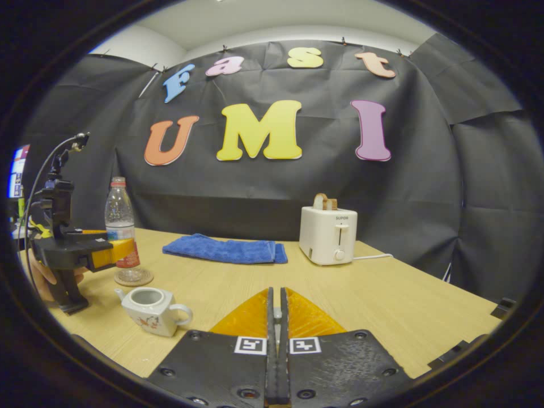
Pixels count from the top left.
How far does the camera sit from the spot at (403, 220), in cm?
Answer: Roughly 61.0 centimeters from the viewpoint.
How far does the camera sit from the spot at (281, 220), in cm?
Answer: Roughly 71.3 centimeters from the viewpoint.
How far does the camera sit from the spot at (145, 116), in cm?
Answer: Roughly 83.1 centimeters from the viewpoint.
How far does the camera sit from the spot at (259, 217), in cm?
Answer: Roughly 72.1 centimeters from the viewpoint.
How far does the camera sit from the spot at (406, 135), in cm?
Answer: Roughly 57.2 centimeters from the viewpoint.
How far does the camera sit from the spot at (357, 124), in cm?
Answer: Roughly 62.6 centimeters from the viewpoint.
